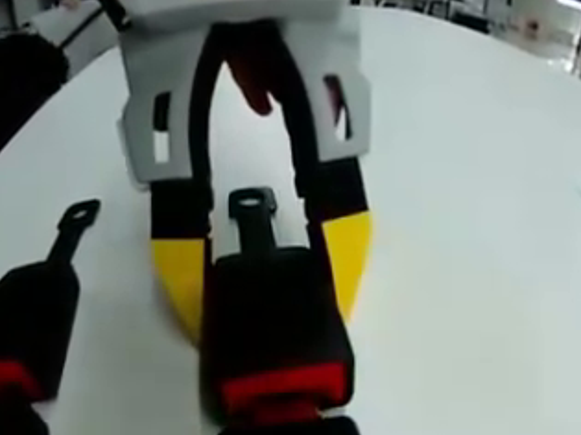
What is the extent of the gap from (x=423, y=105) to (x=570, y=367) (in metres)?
0.32

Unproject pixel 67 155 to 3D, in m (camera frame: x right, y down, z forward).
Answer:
(-0.215, -0.072, 0.336)

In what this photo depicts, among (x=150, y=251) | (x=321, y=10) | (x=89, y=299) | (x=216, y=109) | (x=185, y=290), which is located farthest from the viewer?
(x=216, y=109)

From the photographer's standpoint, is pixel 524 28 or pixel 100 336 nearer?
pixel 100 336

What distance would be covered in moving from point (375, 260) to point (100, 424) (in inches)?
6.00

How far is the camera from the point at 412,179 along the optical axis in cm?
26.6

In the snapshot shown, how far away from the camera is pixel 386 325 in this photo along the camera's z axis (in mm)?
164

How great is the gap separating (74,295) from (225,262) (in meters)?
0.08

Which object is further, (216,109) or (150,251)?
(216,109)

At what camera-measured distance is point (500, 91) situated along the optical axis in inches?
19.56

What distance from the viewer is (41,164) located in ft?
1.08

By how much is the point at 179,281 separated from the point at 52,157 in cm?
29.3

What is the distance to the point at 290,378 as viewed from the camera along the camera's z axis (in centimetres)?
11.1

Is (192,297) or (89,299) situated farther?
(89,299)

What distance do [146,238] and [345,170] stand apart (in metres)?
0.13

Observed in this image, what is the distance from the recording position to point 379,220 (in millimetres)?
227

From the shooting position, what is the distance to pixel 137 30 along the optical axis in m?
0.12

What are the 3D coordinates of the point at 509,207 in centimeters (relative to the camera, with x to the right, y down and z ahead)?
(15.3, -1.5, 24.4)

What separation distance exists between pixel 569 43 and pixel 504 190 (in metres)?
6.08

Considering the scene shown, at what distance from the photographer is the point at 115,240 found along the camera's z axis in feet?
0.72

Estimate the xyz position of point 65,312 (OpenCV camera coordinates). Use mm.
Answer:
(-106, 39, 157)

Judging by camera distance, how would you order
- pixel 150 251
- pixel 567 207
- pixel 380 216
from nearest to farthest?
pixel 150 251 < pixel 380 216 < pixel 567 207

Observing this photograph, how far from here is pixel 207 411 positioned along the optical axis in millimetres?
131
